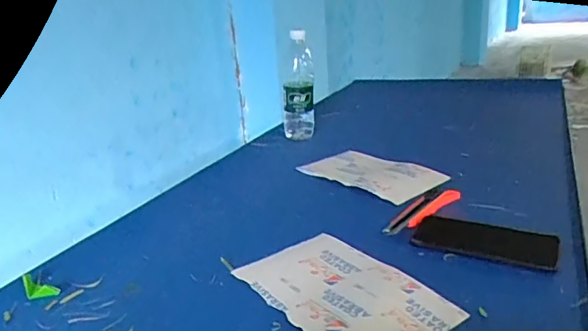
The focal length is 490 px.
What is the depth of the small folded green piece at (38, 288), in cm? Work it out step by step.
Edge pixels: (21, 276), (59, 294)
Physical size across the line of sight ≈ 4.7 cm
Size in the image = √((59 - 21)² + (294 - 276)²) = 42 px
Distance from the camera = focal length × physical size / size in the image = 490 × 4.7 / 42 = 54.8 cm
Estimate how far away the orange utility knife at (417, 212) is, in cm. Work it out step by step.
Edge pixels: (383, 233), (454, 189)
Physical size across the line of sight ≈ 11.5 cm
Size in the image = √((454 - 383)² + (233 - 189)²) = 84 px
Distance from the camera = focal length × physical size / size in the image = 490 × 11.5 / 84 = 67.1 cm
